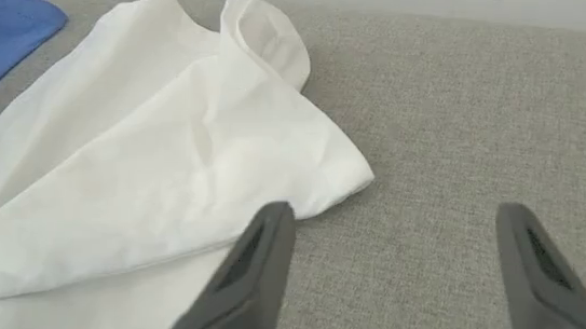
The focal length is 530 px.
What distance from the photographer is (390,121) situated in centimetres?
27.0

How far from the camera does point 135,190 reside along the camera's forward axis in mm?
262

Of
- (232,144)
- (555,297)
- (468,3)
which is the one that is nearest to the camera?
(555,297)

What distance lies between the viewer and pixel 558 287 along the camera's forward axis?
78 mm

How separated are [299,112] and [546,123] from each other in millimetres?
123

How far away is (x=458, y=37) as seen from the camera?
12.71 inches

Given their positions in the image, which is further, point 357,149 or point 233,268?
point 357,149

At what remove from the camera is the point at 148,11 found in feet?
1.12

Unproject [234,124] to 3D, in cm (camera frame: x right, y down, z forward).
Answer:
(-2.8, -2.0, 27.4)

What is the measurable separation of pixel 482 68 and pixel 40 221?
0.757 ft

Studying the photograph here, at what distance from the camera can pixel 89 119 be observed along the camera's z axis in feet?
1.02

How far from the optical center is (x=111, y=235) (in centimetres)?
24.3

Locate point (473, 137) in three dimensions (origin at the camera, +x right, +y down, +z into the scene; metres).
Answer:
(0.088, -0.013, 0.252)

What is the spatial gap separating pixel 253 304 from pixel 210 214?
163mm

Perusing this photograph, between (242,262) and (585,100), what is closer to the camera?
(242,262)

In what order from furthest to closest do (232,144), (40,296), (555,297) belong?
1. (232,144)
2. (40,296)
3. (555,297)

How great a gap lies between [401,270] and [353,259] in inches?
0.81

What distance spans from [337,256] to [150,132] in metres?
0.12

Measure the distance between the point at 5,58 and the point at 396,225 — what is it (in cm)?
28.0

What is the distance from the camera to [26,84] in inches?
13.72

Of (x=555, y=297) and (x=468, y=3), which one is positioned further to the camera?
(x=468, y=3)

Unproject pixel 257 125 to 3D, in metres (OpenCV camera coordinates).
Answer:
(-0.017, -0.019, 0.269)

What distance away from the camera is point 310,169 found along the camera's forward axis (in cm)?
24.6
